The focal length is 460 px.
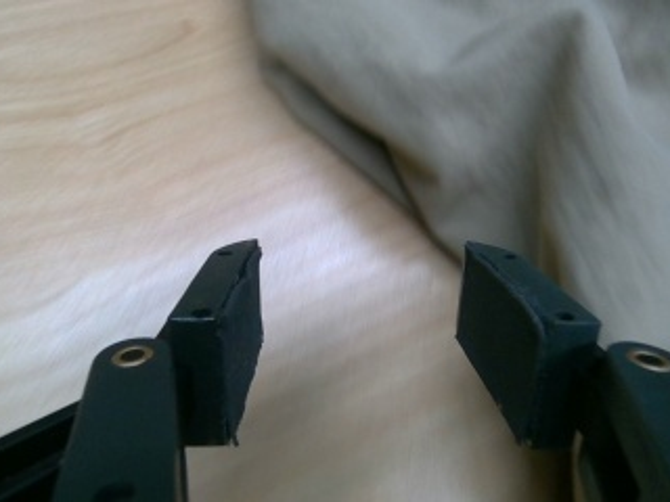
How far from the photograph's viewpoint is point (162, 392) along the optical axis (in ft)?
0.196

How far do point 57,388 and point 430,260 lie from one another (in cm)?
11.5

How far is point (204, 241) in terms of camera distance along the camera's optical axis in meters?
0.141

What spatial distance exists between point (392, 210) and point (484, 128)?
0.043 m

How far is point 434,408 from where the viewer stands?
0.130 meters

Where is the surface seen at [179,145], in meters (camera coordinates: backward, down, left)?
(-0.155, -0.037, 0.054)

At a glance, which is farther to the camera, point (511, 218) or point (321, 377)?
point (511, 218)

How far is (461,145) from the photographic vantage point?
156 millimetres

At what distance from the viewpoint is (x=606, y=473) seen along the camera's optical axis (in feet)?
0.216

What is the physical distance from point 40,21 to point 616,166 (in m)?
0.215

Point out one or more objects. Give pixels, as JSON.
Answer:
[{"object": "cloth", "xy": [551, 134]}]

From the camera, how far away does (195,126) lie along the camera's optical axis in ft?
0.524

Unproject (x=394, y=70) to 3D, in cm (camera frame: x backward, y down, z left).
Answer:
(-16.1, -6.4, -2.1)

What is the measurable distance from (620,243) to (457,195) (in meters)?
0.050

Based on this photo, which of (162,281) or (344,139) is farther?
(344,139)

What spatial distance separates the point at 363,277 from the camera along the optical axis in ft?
0.473

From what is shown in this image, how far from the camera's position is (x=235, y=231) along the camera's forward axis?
0.145 meters
